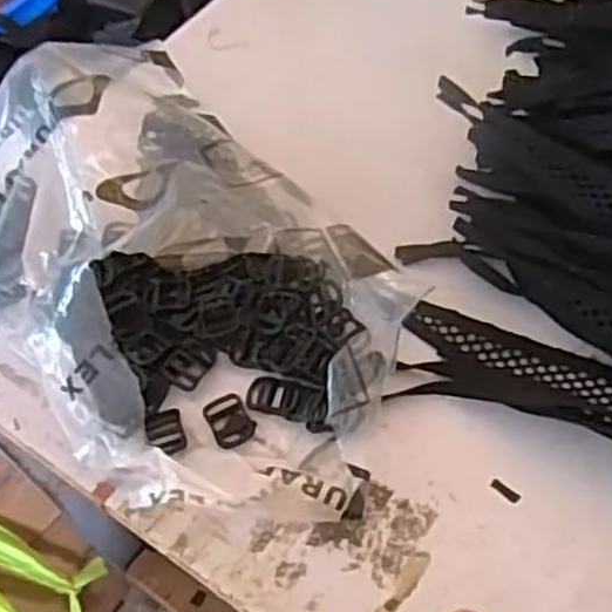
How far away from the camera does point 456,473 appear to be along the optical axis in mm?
503

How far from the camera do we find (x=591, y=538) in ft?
1.552

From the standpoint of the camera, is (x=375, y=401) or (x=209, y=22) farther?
(x=209, y=22)

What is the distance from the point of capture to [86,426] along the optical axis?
501 mm

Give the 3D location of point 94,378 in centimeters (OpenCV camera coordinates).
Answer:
(-12.7, 4.3, 49.2)

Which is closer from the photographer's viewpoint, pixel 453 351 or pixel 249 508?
pixel 249 508

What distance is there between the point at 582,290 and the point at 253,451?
23.7cm

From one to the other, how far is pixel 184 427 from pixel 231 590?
112 millimetres

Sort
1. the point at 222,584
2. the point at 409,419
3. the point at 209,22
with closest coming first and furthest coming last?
the point at 222,584, the point at 409,419, the point at 209,22

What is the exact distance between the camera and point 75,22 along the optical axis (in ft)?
3.560

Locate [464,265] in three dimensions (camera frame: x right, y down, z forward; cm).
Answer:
(11.3, -2.9, 57.7)

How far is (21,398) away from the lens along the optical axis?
0.563m

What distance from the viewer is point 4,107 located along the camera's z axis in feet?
1.980

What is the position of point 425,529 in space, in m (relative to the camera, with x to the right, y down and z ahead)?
(0.072, 0.135, 0.485)

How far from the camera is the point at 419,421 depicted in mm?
524

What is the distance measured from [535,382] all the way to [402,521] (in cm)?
13.1

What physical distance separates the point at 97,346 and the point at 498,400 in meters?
0.259

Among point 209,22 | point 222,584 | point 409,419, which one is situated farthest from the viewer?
point 209,22

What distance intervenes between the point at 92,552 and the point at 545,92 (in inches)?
30.91

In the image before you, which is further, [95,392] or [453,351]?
[453,351]

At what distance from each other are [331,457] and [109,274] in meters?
0.209

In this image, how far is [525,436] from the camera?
1.685 feet

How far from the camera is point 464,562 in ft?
1.548
